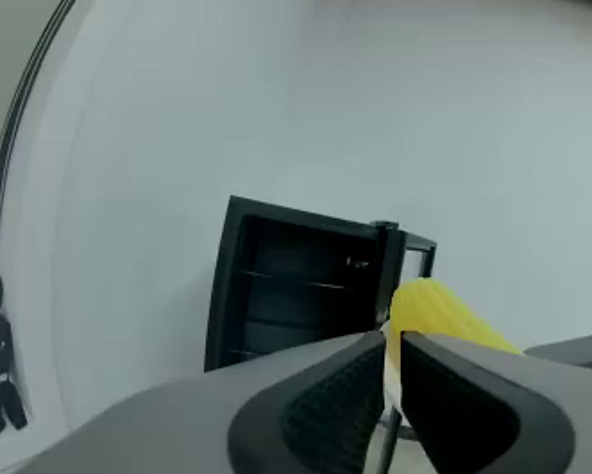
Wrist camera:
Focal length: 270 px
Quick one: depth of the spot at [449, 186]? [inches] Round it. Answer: About 44 in.
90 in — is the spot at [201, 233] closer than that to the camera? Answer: Yes.
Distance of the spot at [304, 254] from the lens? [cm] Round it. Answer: About 94 cm.
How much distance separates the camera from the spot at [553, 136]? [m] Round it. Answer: About 0.89 m.
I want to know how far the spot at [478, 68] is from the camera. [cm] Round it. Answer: About 105 cm.
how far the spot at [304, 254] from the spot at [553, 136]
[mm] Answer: About 1363 mm.
